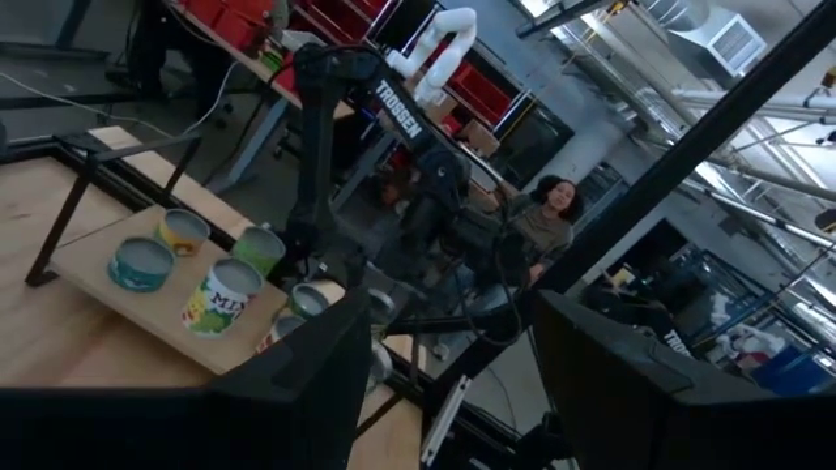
How much does the can at (227, 289) measure along its longest side? 0.102 m.
width of the can at (227, 289)? 0.056 m.
distance from camera to the teal tin at (140, 265)? 0.493 m.
